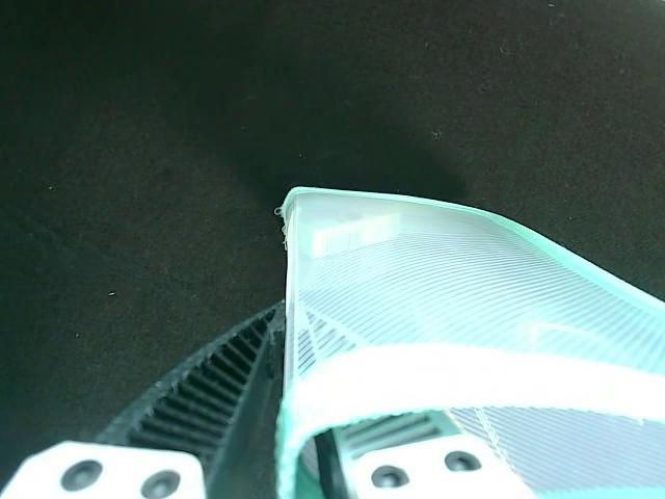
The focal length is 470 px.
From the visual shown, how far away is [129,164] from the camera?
21.3 centimetres

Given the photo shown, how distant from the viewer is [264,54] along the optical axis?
20.9cm

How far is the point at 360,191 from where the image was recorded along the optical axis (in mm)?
223

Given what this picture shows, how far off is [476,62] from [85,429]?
25.9 cm

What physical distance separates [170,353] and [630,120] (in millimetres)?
253

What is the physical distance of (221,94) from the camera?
0.21 m

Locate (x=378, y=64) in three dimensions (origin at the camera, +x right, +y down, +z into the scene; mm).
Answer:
(26, -81, 215)

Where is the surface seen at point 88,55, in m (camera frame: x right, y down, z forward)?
(-0.099, -0.080, 0.202)

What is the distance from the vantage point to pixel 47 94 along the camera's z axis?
20.3cm

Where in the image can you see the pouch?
(436,301)

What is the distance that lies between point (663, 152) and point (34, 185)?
301 mm

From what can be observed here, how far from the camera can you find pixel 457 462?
76mm

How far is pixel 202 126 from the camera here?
0.697 ft

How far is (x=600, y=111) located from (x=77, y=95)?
0.793 feet

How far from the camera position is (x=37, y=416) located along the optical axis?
0.23 m
